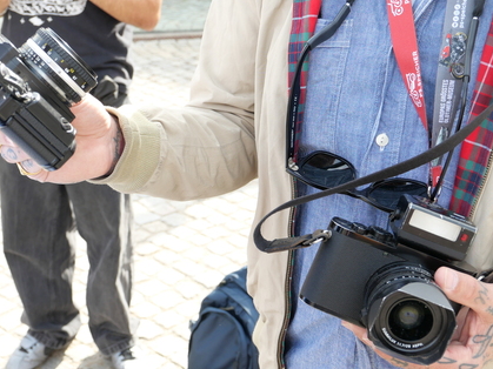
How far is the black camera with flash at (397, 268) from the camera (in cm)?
68.8
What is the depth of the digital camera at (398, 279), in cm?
68.8
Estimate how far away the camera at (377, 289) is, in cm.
68.8
